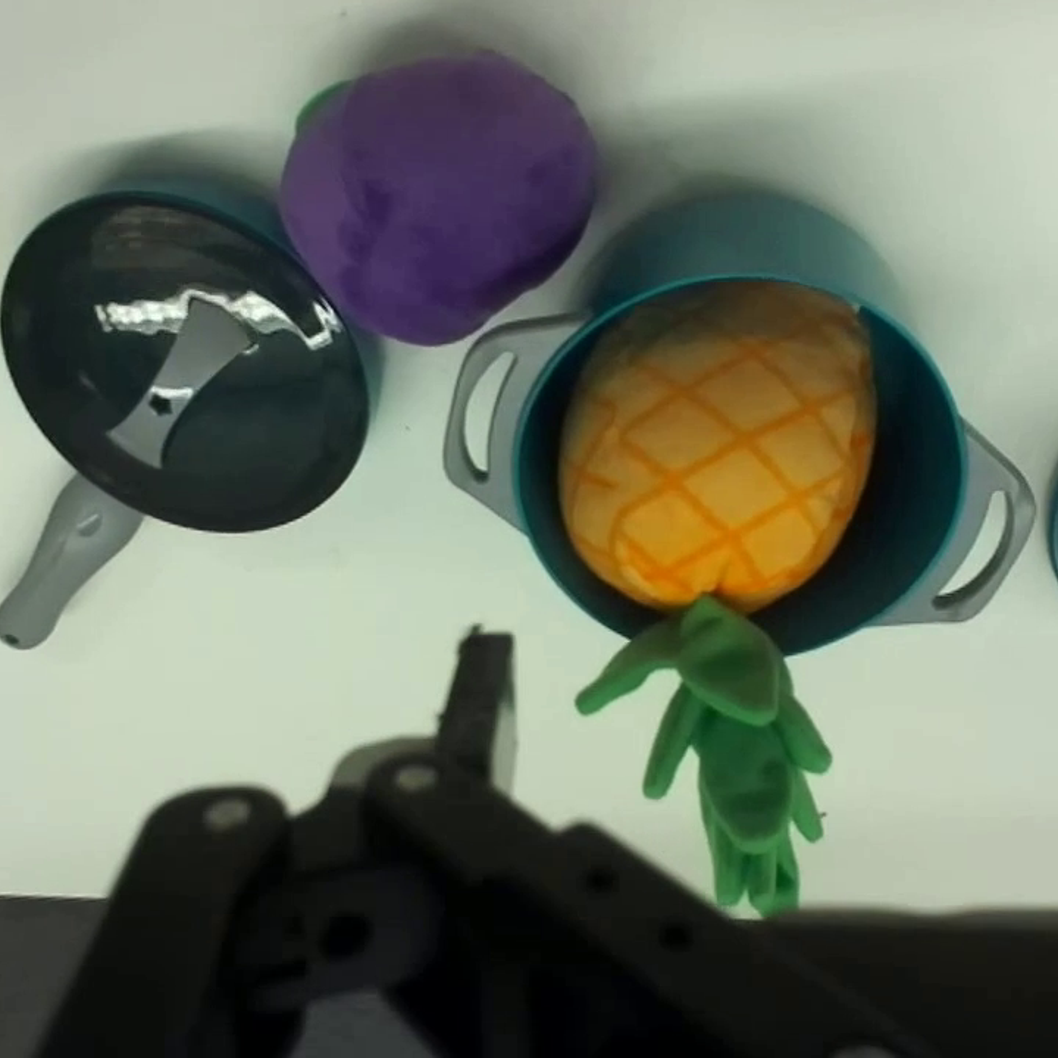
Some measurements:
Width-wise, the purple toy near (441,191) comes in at 7.9cm.
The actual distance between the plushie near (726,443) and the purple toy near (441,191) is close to 9.2cm.
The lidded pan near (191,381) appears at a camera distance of 31.3cm.
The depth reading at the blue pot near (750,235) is 27.0cm.
